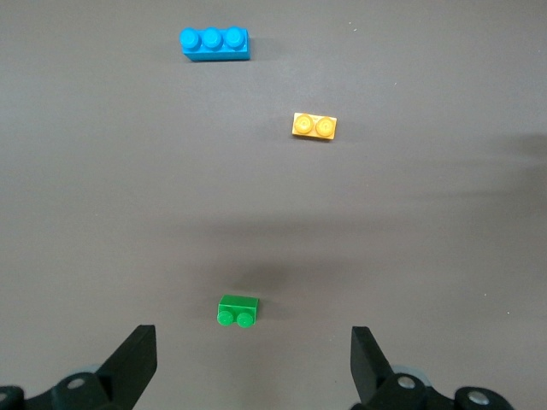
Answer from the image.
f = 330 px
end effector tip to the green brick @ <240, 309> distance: 40.0 cm.
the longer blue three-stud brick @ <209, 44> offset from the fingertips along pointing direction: 32.2 cm.
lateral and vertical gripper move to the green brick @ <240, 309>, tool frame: Left: 4.9 cm, then down: 13.8 cm.
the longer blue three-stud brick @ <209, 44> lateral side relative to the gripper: Left.
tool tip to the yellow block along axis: 32.5 cm.
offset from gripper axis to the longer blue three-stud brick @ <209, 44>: Left: 8.3 cm, then up: 26.5 cm.
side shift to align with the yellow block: Right: 5.3 cm.
